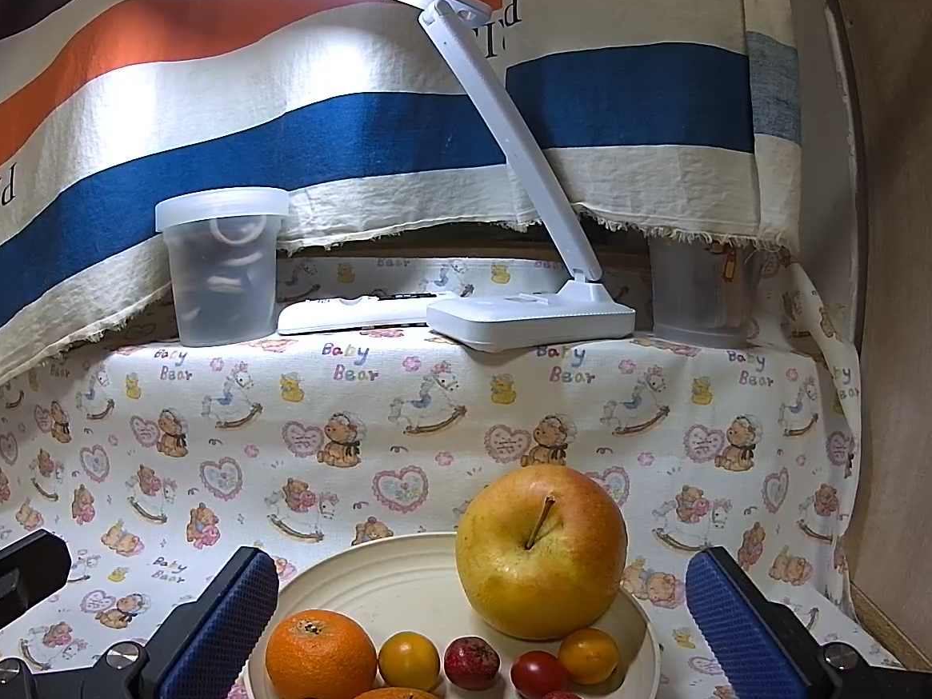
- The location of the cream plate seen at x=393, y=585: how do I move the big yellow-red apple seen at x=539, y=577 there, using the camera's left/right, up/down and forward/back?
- 8.0 cm left, 3.3 cm down, 7.4 cm forward.
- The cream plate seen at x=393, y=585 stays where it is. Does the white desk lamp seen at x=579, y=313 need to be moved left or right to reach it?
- Left.
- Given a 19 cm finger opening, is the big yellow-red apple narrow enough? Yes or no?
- Yes.
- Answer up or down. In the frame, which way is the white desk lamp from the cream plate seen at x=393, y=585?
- Up.
